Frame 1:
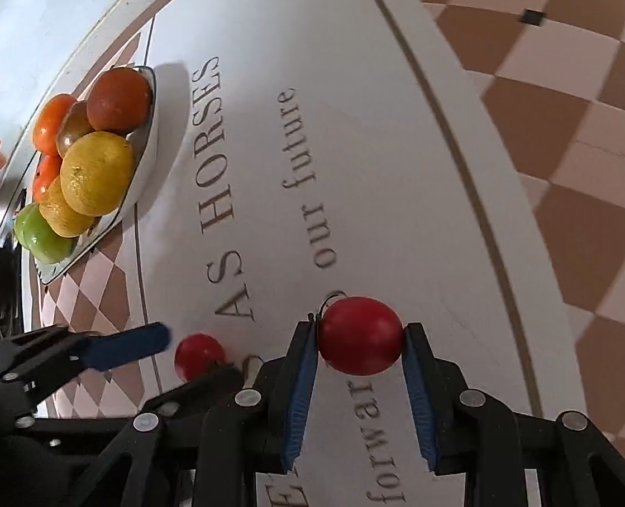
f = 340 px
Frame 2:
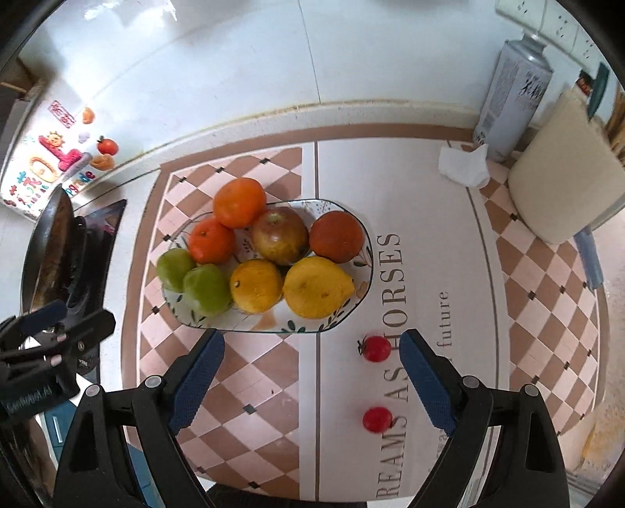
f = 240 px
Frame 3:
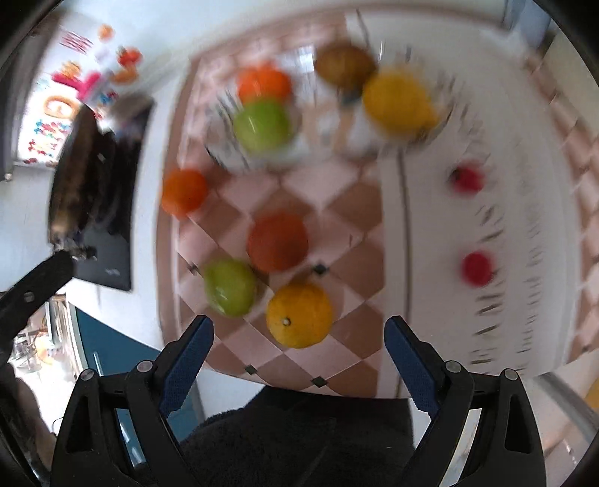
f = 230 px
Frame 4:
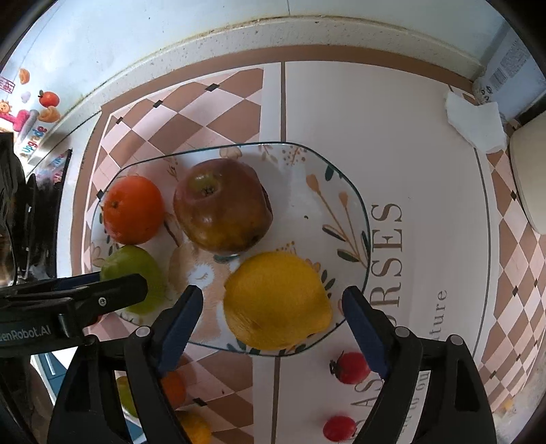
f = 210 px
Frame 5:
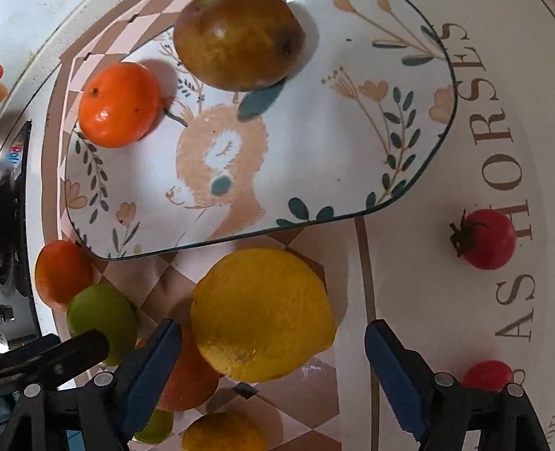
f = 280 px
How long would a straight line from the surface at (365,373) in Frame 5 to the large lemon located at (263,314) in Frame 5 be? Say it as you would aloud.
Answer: three inches
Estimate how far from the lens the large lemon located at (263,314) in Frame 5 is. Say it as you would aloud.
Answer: four inches
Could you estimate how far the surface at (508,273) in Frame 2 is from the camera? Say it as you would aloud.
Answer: ten inches
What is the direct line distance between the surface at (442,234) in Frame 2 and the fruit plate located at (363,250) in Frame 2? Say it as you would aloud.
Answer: four inches
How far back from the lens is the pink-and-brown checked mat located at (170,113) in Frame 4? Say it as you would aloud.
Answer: eight inches
